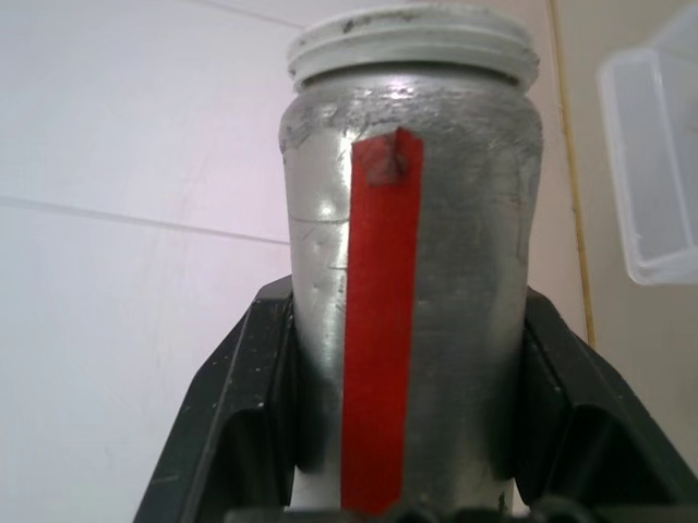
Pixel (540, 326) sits 7.1cm from the camera.
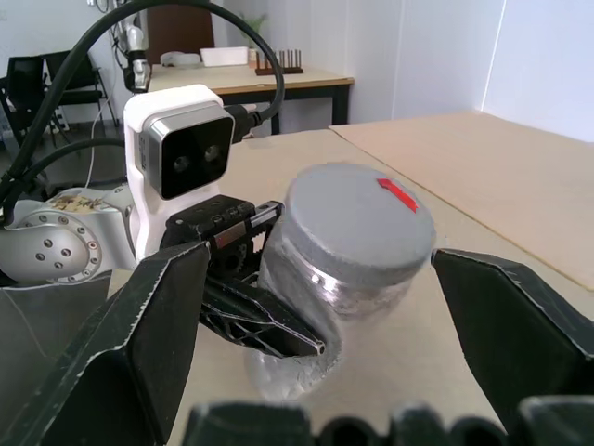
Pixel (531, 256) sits 36.6cm from the camera.
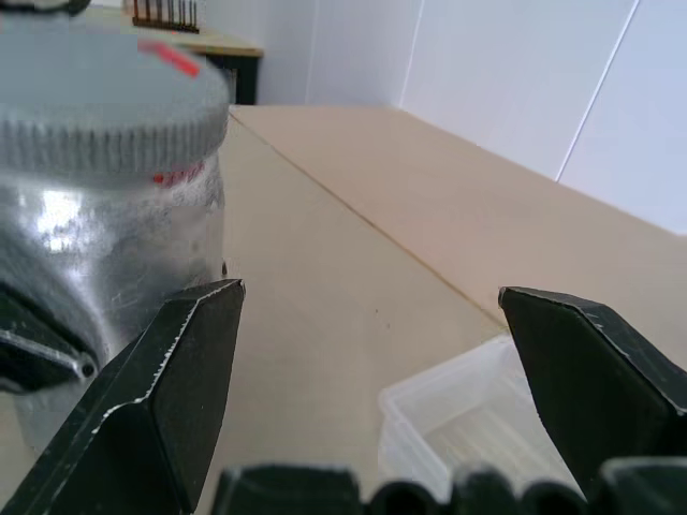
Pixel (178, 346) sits 6.5cm from the camera.
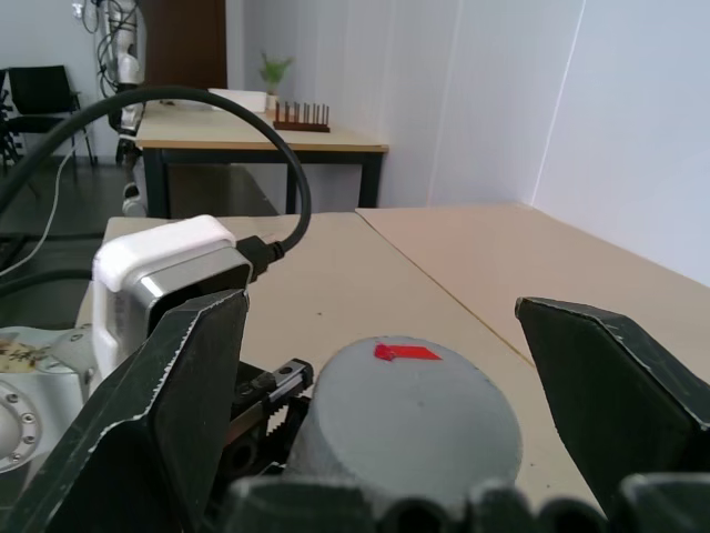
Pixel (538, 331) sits 9.5cm from the camera.
